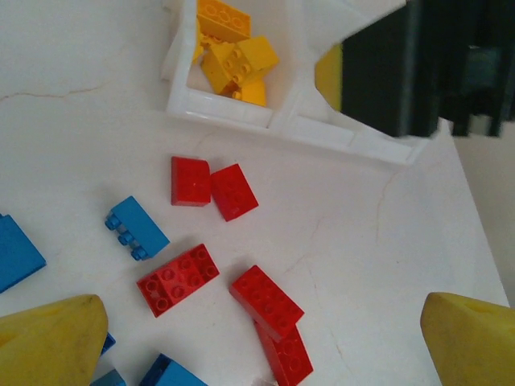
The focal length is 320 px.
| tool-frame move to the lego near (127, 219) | Left: 10.1 centimeters; down: 4.9 centimeters; forward: 13.6 centimeters |
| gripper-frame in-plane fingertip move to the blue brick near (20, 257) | Left: 15.2 centimeters; down: 5.1 centimeters |
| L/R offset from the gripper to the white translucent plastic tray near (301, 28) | Right: 4.2 centimeters |
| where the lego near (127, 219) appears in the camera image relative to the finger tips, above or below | Above |
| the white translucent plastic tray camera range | 33.0 centimeters |
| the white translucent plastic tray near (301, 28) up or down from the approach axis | Up |
